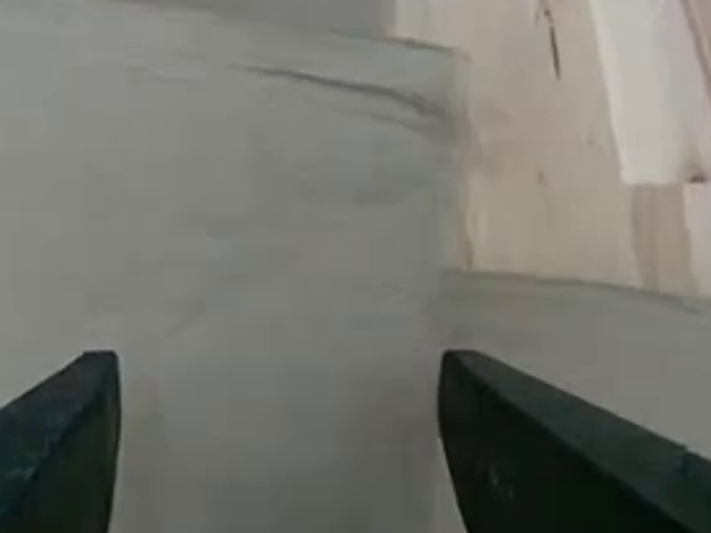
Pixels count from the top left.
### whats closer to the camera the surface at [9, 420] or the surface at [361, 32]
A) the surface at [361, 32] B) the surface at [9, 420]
B

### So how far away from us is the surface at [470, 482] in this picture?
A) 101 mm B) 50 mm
A

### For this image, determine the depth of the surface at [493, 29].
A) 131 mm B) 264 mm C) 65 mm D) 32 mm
B

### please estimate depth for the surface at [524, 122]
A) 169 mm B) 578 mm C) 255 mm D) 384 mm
C

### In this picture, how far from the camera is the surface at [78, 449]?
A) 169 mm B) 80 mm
B

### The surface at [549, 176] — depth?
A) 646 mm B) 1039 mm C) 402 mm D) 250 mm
D

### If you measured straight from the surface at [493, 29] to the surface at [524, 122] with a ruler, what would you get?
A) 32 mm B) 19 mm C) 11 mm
A

